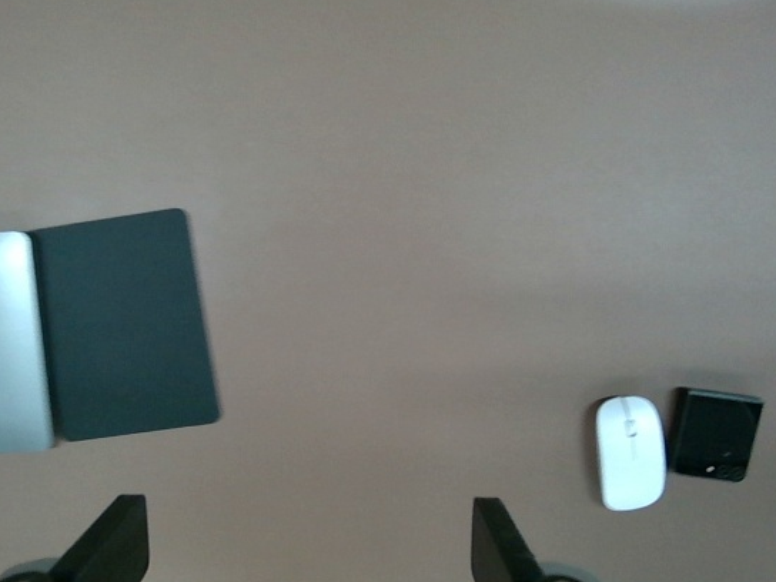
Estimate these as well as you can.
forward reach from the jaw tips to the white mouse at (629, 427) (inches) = 13.5
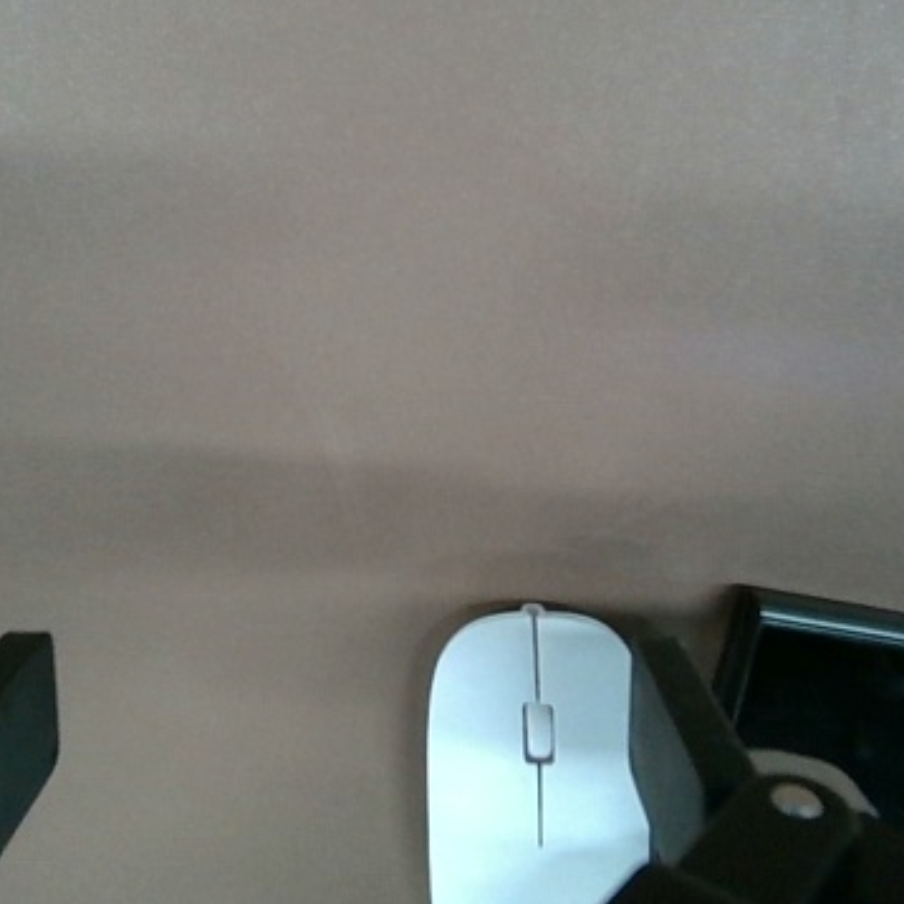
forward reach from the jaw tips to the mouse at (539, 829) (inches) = 2.9
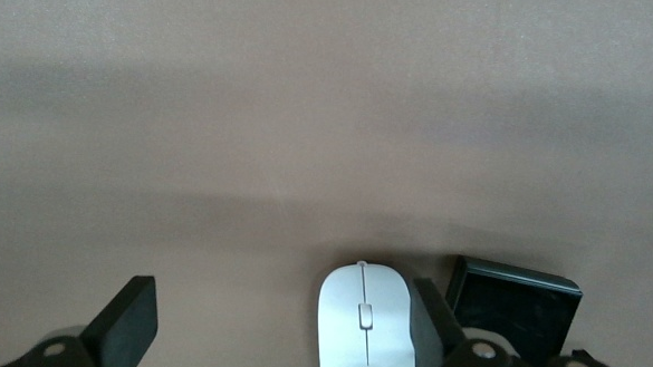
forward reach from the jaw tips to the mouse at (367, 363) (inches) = 3.2
